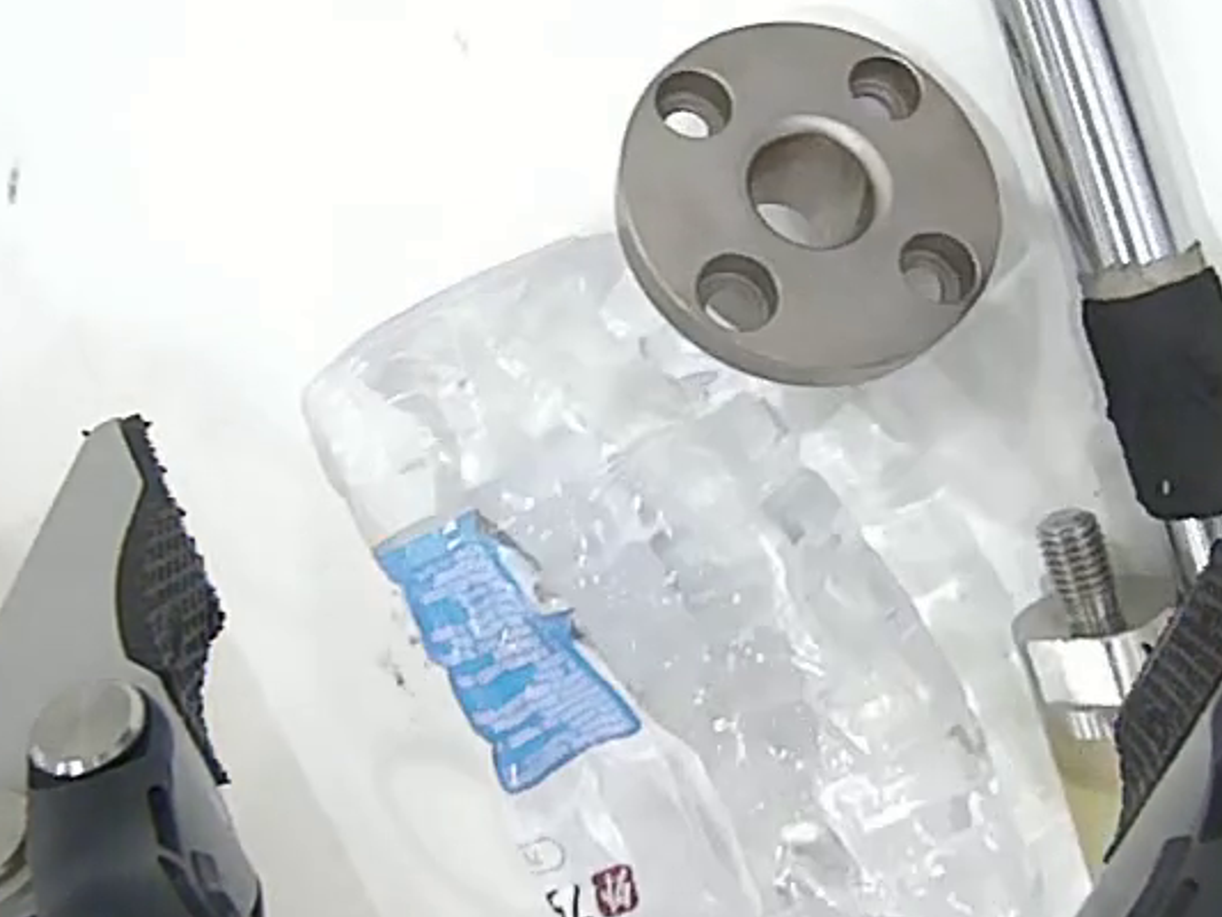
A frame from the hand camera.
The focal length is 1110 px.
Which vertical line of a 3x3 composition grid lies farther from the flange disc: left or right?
left
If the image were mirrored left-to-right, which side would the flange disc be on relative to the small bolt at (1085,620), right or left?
right
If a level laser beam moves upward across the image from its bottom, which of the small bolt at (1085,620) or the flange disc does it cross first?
the small bolt
